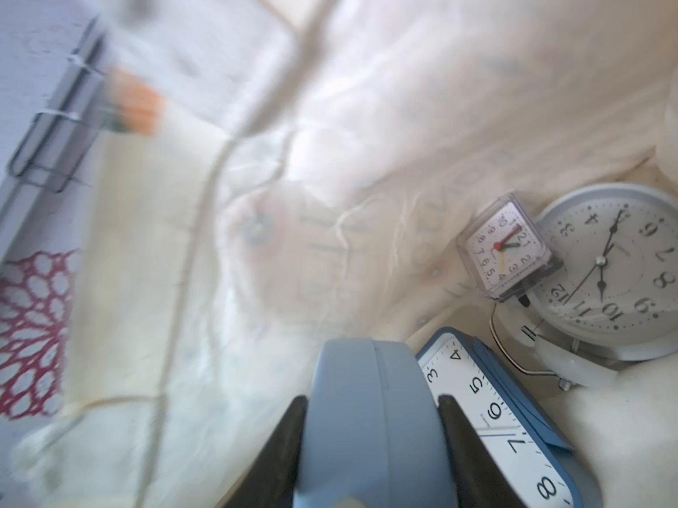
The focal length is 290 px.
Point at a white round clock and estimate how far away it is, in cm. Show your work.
Pixel: (636, 295)
Endpoints: (620, 359), (640, 185)
Size in pixels = sqrt((640 - 620)^2 + (359 - 185)^2) = 175 px
Actual size: about 11.1 cm
Distance = focal length * actual size / size in pixels = 290 * 11.1 / 175 = 18.4 cm
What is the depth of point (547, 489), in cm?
18.6
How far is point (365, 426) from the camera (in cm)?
7.6
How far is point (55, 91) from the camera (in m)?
0.375
